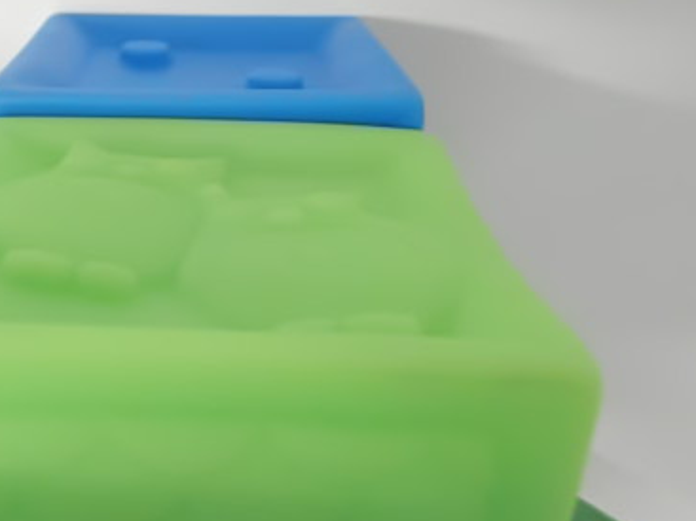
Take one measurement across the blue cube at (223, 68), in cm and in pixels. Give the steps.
Physical span ≈ 5.1 cm
Endpoints: (9, 64), (405, 73)
Span in pixels = √((405 - 9)² + (73 - 64)²) = 396 px
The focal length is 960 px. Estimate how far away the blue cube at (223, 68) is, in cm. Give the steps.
Depth = focal length · physical span / span in pixels = 960 · 5.1 / 396 = 12.4 cm
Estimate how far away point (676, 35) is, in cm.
16.4
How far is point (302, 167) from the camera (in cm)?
9.9
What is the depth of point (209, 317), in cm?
7.5
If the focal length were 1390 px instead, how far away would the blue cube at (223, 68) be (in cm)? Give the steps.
Depth = focal length · physical span / span in pixels = 1390 · 5.1 / 396 = 17.9 cm
